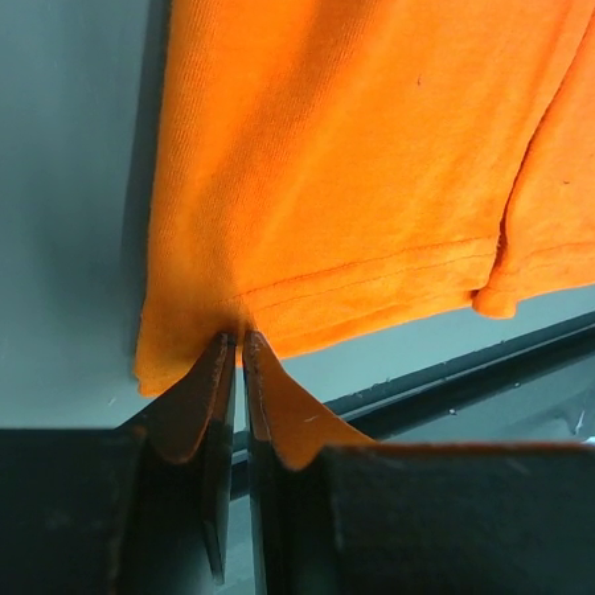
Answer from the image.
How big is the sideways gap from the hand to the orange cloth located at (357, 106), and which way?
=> 2.8 cm to the right.
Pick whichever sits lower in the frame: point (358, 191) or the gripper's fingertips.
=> The gripper's fingertips.
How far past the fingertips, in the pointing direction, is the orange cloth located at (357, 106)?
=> Roughly 3.0 cm.
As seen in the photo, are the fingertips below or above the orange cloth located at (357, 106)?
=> Below.
